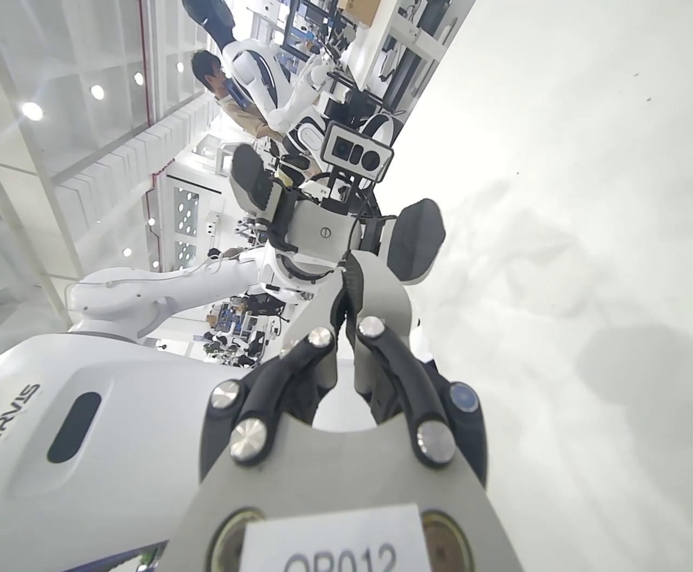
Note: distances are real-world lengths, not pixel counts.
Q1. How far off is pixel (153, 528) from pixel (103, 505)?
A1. 6.4 centimetres.

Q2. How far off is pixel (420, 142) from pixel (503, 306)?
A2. 33.7 centimetres.

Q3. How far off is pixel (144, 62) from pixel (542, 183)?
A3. 508.0 centimetres.

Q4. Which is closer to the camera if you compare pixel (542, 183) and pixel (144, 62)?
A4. Pixel (542, 183).

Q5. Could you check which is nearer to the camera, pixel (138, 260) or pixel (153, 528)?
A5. Pixel (153, 528).

